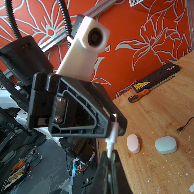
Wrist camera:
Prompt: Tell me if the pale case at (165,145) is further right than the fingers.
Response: yes

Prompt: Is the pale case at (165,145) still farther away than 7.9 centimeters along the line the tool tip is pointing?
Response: yes

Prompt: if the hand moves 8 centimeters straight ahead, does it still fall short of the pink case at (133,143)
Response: yes

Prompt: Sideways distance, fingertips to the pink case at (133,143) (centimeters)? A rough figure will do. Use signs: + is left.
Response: -8

